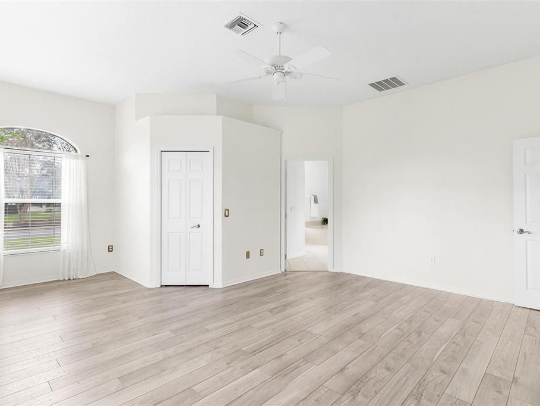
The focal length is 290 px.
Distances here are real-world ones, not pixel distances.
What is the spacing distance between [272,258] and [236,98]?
292cm

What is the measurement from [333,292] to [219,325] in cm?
187

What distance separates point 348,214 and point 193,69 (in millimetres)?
3561

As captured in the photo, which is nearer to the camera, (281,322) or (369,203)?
(281,322)

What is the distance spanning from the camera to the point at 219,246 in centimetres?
462

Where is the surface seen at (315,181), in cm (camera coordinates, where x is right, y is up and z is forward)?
(156, 72, 1008)

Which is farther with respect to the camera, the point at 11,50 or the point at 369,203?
the point at 369,203

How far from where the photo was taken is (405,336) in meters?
2.95

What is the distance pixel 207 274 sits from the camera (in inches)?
183

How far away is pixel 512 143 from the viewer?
12.6ft

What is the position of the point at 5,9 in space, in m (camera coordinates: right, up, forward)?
(-2.50, 1.82, 2.77)

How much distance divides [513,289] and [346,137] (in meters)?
3.39

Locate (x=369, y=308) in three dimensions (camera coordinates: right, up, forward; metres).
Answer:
(1.24, -1.32, 3.70)

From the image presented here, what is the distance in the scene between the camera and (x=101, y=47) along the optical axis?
11.4ft

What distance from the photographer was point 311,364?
244cm

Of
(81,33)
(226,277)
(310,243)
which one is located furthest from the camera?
(310,243)

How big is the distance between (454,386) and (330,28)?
3.37 m

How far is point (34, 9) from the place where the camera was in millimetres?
2787

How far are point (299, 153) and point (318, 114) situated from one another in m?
0.83

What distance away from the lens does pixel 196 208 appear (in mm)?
4680

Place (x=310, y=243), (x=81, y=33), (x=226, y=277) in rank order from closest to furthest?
(x=81, y=33), (x=226, y=277), (x=310, y=243)

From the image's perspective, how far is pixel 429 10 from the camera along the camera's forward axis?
9.15 ft

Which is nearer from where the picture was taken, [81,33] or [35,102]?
[81,33]
